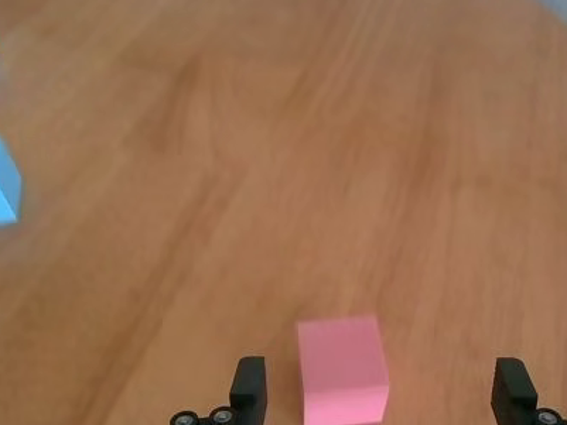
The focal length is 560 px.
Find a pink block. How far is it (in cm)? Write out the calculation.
Position in the image: (341, 356)
Opposite edges: (302, 376), (386, 369)
Apparent span = √((386 − 302)² + (376 − 369)²) = 84 px
Physical span ≈ 3.0 cm
Depth = focal length × physical span / apparent span = 560 × 3.0 / 84 = 20.0 cm
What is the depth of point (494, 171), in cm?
31.4
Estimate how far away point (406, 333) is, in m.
0.24
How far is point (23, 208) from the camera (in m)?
0.28
